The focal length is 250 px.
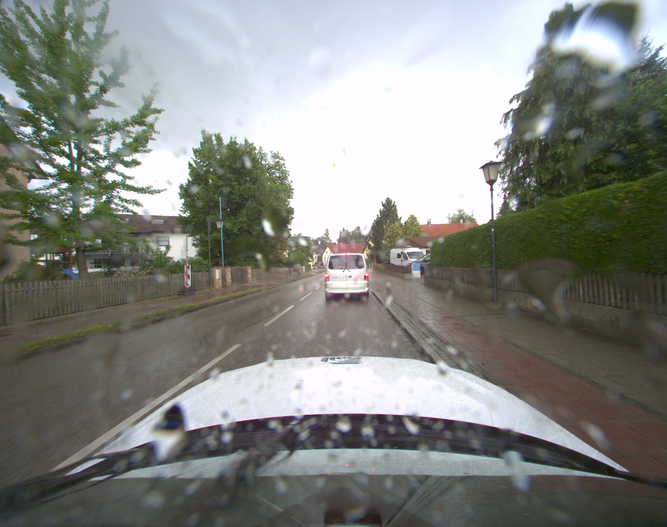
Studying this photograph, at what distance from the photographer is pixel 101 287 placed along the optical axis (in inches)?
329

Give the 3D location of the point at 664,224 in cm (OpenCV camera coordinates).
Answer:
(451, -51, 345)

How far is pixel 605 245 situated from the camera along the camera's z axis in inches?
166

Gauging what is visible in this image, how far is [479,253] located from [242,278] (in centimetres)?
1734

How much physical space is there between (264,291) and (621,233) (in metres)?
14.4

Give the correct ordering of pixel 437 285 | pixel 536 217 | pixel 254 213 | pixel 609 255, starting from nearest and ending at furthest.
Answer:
pixel 609 255 < pixel 536 217 < pixel 437 285 < pixel 254 213

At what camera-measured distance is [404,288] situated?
1281 centimetres

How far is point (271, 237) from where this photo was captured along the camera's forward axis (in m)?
23.6

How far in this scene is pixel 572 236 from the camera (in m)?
4.85

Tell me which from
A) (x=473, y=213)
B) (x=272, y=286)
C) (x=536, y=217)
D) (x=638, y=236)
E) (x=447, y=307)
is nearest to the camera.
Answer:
(x=638, y=236)

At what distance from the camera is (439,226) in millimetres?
43204

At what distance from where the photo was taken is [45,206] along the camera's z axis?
7.09 m

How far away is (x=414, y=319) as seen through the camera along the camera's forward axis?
20.1 ft

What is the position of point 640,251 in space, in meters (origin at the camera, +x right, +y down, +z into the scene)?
(4.52, -0.16, 3.73)

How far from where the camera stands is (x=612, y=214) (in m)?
4.12

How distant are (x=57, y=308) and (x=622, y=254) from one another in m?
12.9

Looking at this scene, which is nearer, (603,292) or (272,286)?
(603,292)

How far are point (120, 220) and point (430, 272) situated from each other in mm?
14438

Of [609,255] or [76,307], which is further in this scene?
[76,307]

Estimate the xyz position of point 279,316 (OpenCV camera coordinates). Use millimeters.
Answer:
(-1761, 1591, 7446)

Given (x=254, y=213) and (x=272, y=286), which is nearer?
(x=272, y=286)

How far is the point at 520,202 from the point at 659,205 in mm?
5288

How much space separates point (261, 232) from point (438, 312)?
18.7m
